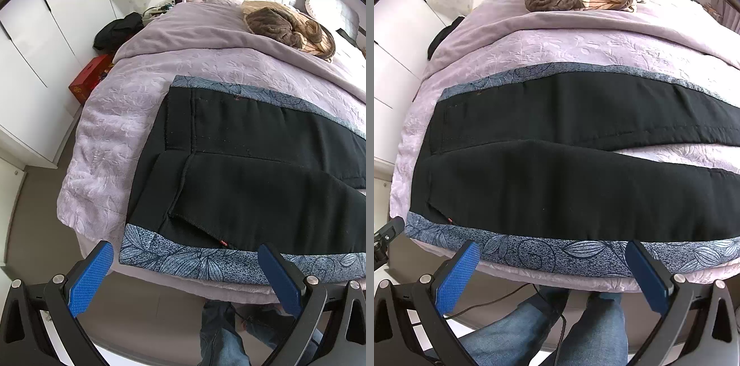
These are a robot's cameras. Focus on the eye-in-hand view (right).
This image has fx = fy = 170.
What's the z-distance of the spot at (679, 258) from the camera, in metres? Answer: 0.172 meters
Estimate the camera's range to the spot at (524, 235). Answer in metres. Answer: 0.221 meters
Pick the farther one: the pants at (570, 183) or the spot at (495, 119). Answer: the spot at (495, 119)
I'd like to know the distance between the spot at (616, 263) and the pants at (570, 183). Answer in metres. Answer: 0.116 meters
